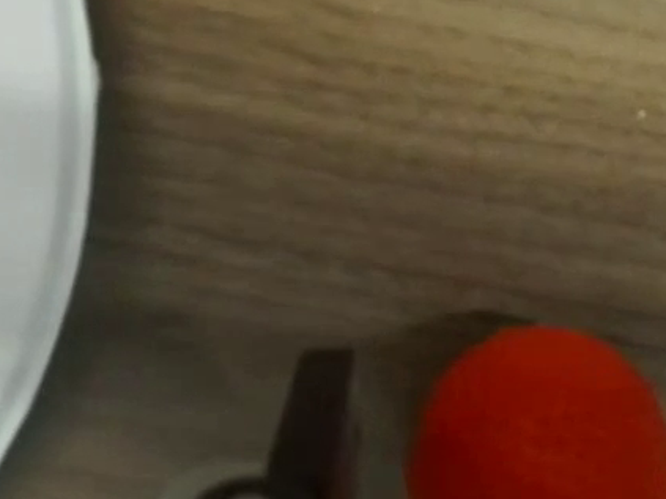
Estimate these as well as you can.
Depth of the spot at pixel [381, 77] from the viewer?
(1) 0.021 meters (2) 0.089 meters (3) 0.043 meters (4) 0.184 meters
4
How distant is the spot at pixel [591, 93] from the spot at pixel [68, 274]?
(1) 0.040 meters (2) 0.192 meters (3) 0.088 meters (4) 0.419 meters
3
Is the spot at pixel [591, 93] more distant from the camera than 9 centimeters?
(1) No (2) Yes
2
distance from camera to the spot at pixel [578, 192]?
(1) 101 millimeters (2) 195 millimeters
2
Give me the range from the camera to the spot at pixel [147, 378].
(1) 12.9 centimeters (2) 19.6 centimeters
2
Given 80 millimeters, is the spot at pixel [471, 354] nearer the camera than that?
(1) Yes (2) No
2
